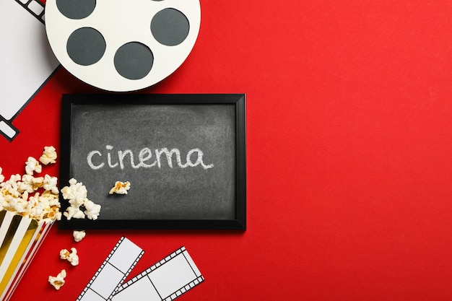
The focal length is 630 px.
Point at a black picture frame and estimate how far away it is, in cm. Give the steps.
Location: (168, 102)
Edges: (61, 146), (245, 167)
Apparent size = sqrt((245 - 61)^2 + (167 - 146)^2) = 185 px
Actual size: about 25.7 cm
Depth = focal length * actual size / apparent size = 630 * 25.7 / 185 = 87.5 cm
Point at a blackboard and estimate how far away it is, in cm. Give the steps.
Location: (157, 159)
Edges: (61, 147), (245, 170)
Apparent size = sqrt((245 - 61)^2 + (170 - 147)^2) = 185 px
Actual size: about 25.7 cm
Depth = focal length * actual size / apparent size = 630 * 25.7 / 185 = 87.5 cm
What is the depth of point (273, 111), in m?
0.89
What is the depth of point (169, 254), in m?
0.88
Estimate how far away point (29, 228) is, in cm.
82.3
